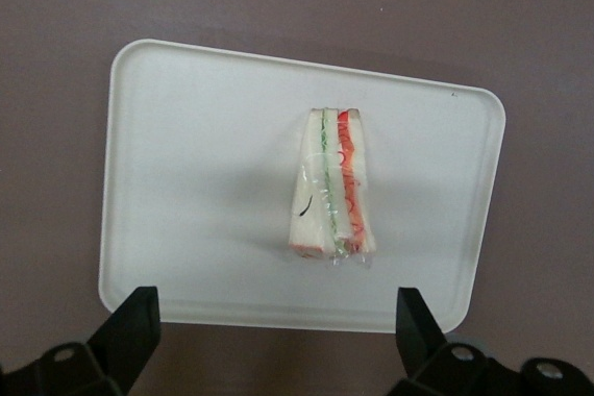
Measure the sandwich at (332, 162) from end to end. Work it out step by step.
Physical size ≈ 13.6 cm
Opposite edges: (332, 108), (332, 257)
Size in pixels = 257 - 108 = 149 px
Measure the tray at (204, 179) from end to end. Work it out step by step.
Physical size ≈ 38.1 cm
Opposite edges: (104, 172), (483, 229)
Size in pixels = sqrt((483 - 104)^2 + (229 - 172)^2) = 383 px
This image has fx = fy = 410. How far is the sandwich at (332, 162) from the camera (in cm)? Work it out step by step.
Depth = focal length * physical size / size in pixels = 410 * 13.6 / 149 = 37.4 cm
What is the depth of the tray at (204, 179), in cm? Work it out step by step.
Depth = focal length * physical size / size in pixels = 410 * 38.1 / 383 = 40.8 cm
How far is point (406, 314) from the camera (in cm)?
13.0
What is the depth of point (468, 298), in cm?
43.8
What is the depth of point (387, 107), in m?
0.392
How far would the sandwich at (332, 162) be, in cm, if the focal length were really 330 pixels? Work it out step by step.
Depth = focal length * physical size / size in pixels = 330 * 13.6 / 149 = 30.1 cm
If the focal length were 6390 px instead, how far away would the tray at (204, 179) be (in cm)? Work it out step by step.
Depth = focal length * physical size / size in pixels = 6390 * 38.1 / 383 = 635.7 cm
